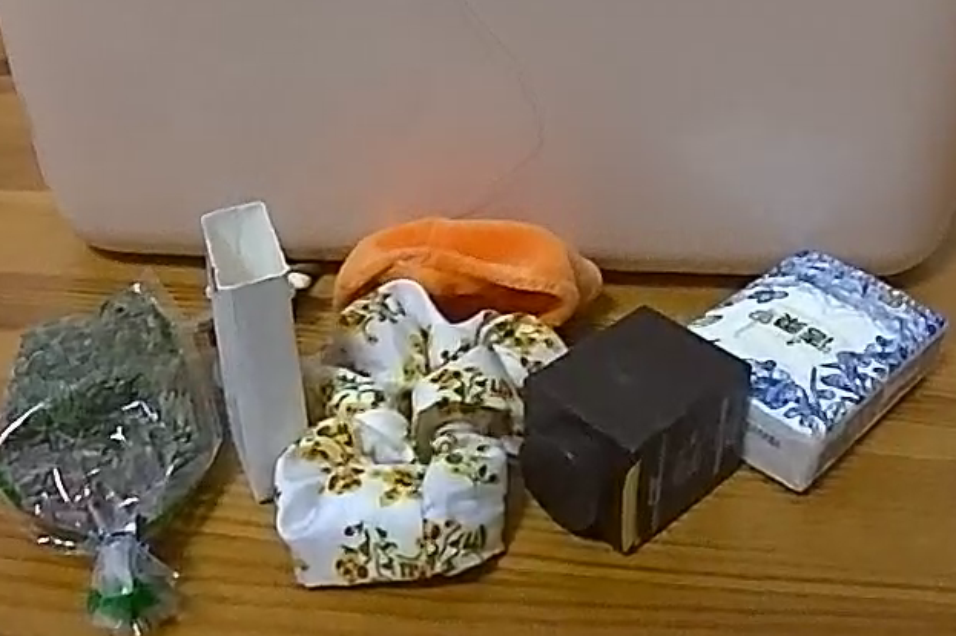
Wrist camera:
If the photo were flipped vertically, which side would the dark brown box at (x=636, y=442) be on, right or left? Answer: right
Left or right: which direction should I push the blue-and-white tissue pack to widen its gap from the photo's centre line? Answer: right
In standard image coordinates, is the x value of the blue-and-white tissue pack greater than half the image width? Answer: yes
